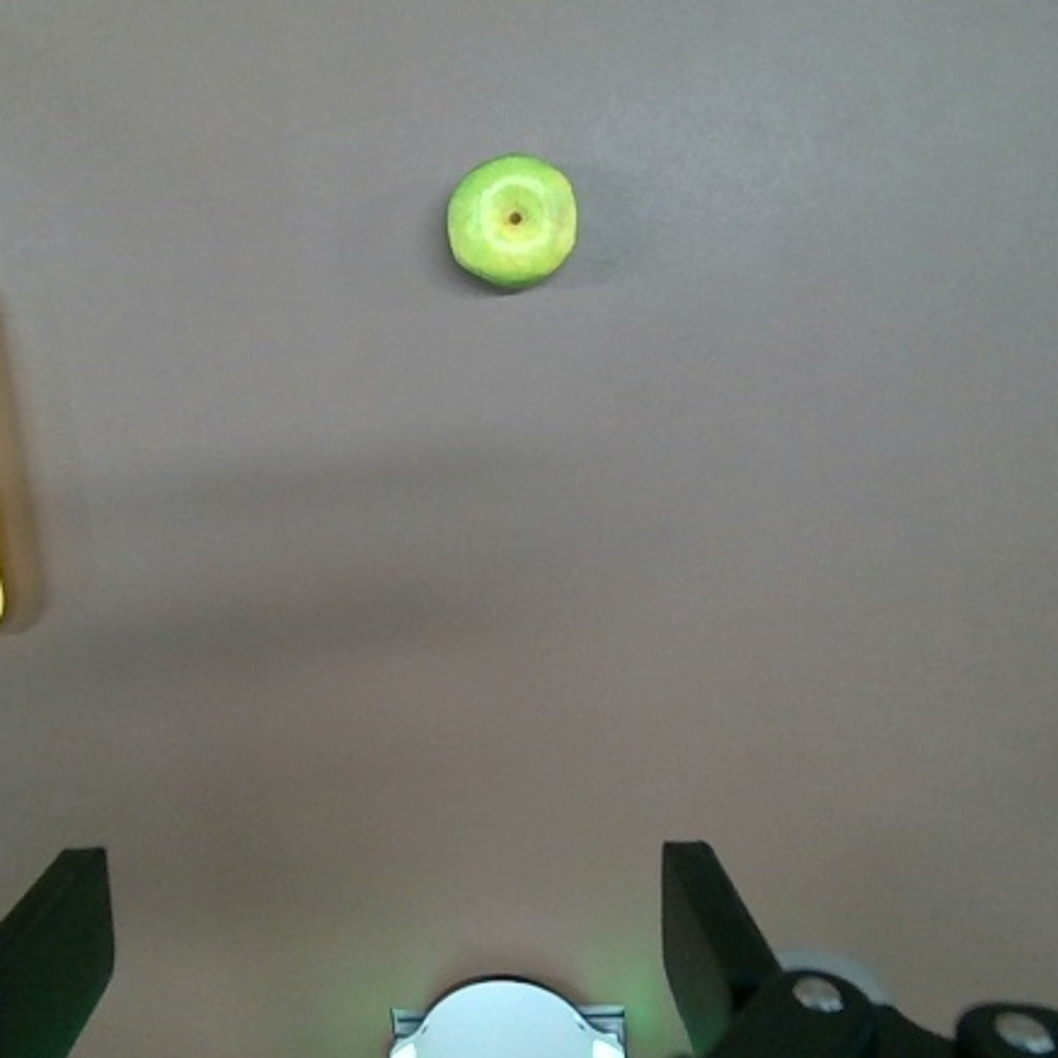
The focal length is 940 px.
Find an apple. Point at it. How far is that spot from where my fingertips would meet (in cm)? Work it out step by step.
Where the fingertips would meet: at (387, 863), depth ≈ 16.4 cm
Apple: at (516, 204), depth ≈ 54.6 cm
Forward = object depth - fingertip depth = 54.6 - 16.4 = 38.2 cm
Right of the fingertips ≈ 5.1 cm
Down from the fingertips ≈ -24.5 cm
Straight-line distance = √(forward² + right² + down²) = √(38.2² + 5.1² + (-24.5)²) = 45.7 cm
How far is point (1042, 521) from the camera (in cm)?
62.3
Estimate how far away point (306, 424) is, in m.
0.647
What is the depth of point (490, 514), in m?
0.652
